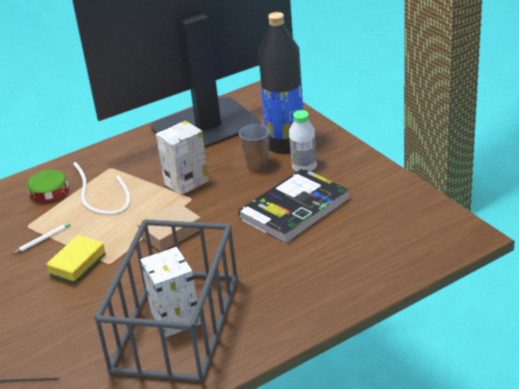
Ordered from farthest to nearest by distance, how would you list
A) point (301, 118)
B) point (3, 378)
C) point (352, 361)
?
1. point (352, 361)
2. point (301, 118)
3. point (3, 378)

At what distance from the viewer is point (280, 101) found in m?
2.013

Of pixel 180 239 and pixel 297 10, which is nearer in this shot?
pixel 180 239

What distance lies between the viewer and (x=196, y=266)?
179.5 centimetres

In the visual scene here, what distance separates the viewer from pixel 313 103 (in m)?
3.869

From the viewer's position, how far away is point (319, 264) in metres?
1.769

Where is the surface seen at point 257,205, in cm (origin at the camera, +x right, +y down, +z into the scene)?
(-0.4, 2.2, 190.1)

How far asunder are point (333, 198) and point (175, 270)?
43.7 centimetres

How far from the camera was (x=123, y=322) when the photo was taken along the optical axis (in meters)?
1.496

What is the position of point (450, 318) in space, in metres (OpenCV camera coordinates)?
(0.558, 0.364, 2.771)

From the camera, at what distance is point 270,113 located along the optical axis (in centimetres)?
204.1

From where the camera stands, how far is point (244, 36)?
214.8cm

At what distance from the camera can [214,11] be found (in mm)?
2077

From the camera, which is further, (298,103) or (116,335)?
(298,103)

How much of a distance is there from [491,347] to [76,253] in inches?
53.32

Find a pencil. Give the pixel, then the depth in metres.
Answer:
(42,237), 1.893 metres

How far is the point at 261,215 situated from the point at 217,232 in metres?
0.094

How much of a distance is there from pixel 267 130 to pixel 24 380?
29.45 inches
